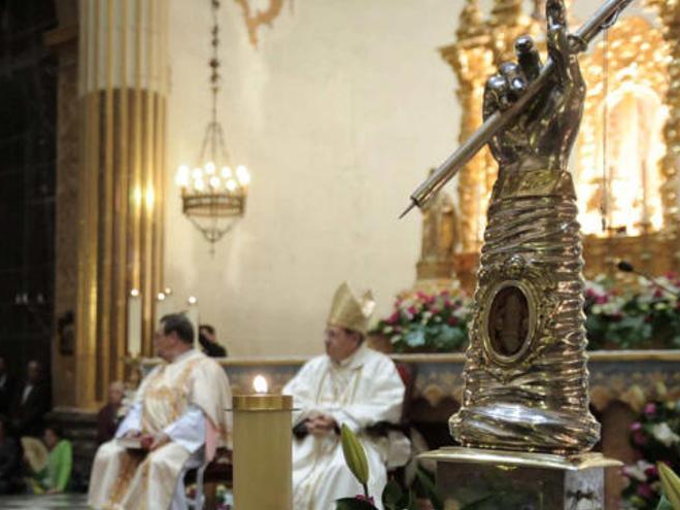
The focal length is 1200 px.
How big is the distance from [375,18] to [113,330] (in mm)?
4307

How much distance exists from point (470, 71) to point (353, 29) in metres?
3.03

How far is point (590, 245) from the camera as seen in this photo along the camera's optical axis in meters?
8.92

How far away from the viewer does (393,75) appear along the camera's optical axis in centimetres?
1262

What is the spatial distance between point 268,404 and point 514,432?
631mm

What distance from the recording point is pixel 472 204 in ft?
32.4

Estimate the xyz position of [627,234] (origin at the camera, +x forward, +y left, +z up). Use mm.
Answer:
(8736, -2116, 151)

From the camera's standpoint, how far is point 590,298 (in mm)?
7659

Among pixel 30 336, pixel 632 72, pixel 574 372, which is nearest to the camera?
pixel 574 372

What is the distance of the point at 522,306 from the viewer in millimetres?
2238

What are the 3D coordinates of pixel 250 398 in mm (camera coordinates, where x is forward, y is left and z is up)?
(1733, 129, -207)

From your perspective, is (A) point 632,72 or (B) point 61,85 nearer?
(A) point 632,72

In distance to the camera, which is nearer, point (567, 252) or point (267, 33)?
point (567, 252)

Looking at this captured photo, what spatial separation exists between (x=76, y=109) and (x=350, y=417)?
804 cm

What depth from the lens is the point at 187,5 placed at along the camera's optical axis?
1256 cm

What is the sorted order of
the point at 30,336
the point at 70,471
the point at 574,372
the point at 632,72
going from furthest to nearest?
the point at 30,336, the point at 70,471, the point at 632,72, the point at 574,372

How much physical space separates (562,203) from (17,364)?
12.8 metres

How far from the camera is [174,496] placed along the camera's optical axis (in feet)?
20.2

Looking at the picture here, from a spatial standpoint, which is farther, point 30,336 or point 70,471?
point 30,336

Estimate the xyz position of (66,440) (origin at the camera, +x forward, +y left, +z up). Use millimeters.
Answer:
(11504, 2614, -1773)

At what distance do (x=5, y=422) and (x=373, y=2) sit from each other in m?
5.84

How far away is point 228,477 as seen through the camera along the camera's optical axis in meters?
6.48

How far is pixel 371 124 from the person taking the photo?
12.7 metres
